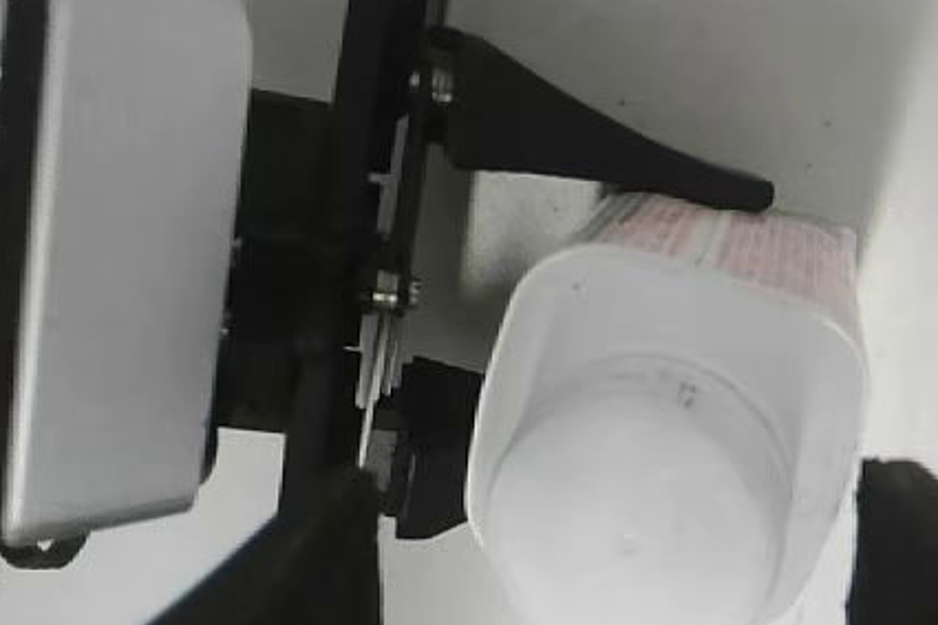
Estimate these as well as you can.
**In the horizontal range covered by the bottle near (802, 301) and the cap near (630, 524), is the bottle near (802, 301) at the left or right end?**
right

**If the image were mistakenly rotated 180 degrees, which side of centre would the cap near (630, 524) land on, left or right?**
left

